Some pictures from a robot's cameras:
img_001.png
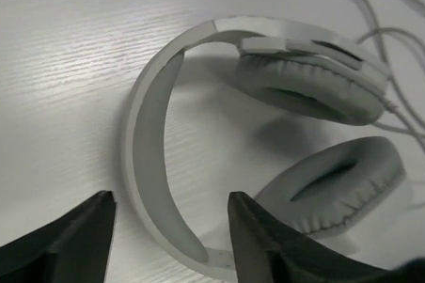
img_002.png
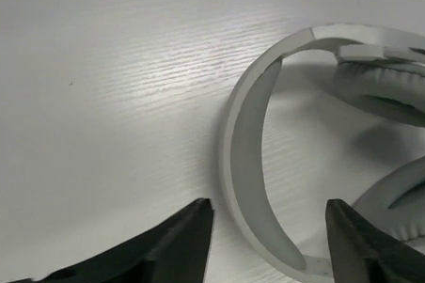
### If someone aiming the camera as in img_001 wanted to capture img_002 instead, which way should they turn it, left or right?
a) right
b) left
b

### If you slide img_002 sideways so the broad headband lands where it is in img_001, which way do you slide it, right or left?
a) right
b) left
b

